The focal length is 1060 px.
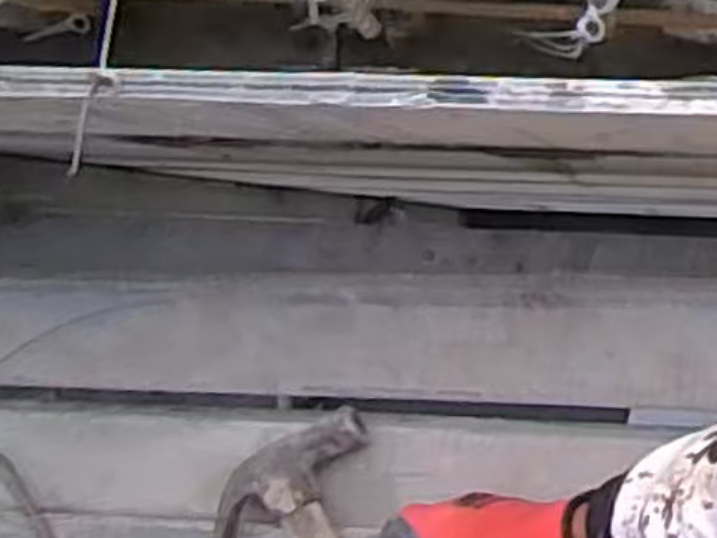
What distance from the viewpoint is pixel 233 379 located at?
0.742m

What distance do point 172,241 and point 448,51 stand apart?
274 millimetres

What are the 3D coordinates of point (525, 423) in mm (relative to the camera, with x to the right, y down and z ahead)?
(111, 102, 693)

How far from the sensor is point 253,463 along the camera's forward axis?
2.283ft

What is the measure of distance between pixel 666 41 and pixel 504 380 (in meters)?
0.240

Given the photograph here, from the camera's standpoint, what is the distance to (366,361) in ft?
2.340

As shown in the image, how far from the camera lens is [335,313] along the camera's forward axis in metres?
0.720

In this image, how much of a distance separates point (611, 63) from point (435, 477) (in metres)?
0.296

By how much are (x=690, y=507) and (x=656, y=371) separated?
23.3cm

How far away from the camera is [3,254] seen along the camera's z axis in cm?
81.9

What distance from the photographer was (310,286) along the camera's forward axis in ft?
2.378

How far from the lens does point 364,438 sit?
701 mm

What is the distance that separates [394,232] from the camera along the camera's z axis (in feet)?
2.683

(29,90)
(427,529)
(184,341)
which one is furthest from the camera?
(184,341)

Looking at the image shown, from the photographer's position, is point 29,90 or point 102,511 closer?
point 29,90

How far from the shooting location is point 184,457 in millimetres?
736

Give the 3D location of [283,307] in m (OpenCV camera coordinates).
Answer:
(-0.048, 0.026, 0.727)

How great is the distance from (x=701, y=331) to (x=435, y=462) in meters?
0.195

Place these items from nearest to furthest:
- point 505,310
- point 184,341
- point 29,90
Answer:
1. point 29,90
2. point 505,310
3. point 184,341

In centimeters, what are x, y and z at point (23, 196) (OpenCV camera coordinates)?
(-27.3, -6.0, 94.2)

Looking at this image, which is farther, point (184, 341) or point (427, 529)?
point (184, 341)

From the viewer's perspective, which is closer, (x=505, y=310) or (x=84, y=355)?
(x=505, y=310)

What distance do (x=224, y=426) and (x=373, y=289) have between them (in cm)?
13.8
